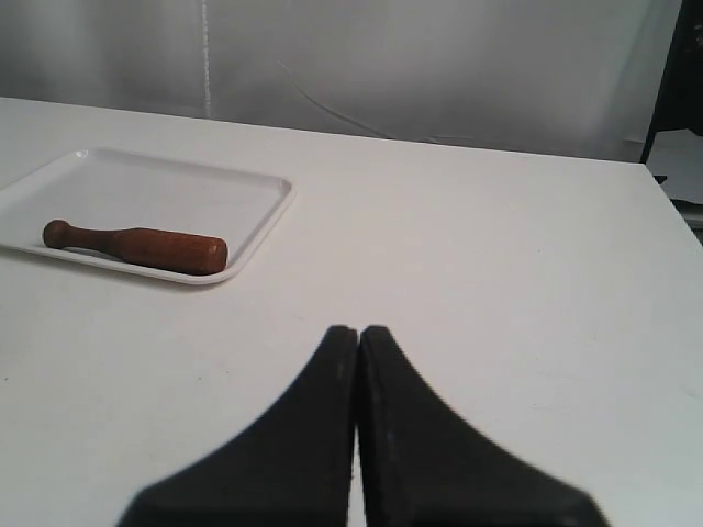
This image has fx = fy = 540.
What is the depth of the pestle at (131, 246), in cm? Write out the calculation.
Physical span: about 15.4 cm
Endpoints: (42, 235), (226, 259)
Span in the image = sqrt((226 - 42)^2 + (259 - 235)^2) = 186 px
Distance from the camera = focal length * physical span / span in the image = 540 * 15.4 / 186 = 44.7 cm
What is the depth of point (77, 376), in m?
0.347
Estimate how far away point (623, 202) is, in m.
0.610
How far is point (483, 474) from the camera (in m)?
0.061
